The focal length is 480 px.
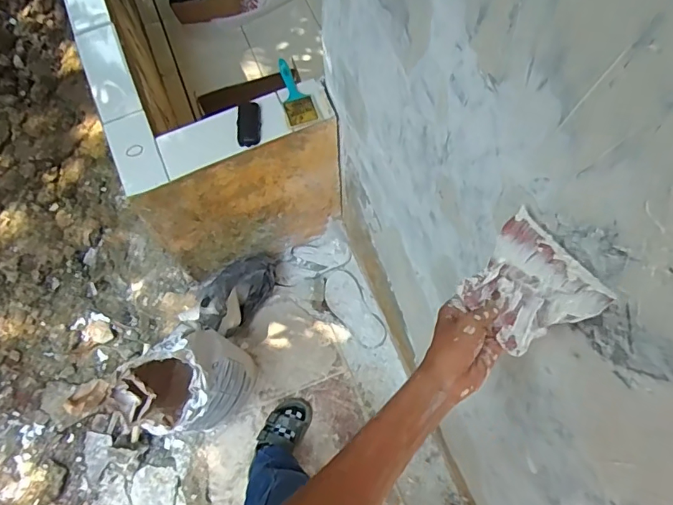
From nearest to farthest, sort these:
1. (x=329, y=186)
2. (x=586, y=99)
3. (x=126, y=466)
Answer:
1. (x=586, y=99)
2. (x=329, y=186)
3. (x=126, y=466)

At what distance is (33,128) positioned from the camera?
1.98 m

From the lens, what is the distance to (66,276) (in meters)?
1.76

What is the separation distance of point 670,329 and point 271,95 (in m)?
0.96

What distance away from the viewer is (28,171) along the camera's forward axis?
1.90 m

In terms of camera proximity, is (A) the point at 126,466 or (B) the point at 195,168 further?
(A) the point at 126,466

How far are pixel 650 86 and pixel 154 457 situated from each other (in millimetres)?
1667

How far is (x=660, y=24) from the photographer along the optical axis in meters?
0.30

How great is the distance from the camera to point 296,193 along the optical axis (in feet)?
4.42

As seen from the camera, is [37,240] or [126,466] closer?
[126,466]

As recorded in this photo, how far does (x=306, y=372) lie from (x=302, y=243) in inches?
16.75

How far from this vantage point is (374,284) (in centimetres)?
147.0

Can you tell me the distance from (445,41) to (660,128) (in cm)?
28.7

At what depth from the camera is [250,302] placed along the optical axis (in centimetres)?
155.1

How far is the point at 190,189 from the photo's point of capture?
113.1cm

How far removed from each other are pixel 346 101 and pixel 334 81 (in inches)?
2.27

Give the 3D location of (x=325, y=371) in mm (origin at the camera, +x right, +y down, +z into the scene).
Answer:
(-34, 372, 1488)

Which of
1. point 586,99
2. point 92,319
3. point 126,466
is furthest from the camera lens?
point 92,319

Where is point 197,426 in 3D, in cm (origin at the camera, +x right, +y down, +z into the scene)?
(-35.3, 44.2, 120.7)

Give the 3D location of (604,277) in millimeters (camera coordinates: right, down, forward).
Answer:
(241, 23, 433)

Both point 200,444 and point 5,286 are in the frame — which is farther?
point 5,286

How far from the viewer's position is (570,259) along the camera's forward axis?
1.490ft

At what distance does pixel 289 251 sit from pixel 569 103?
127.3cm
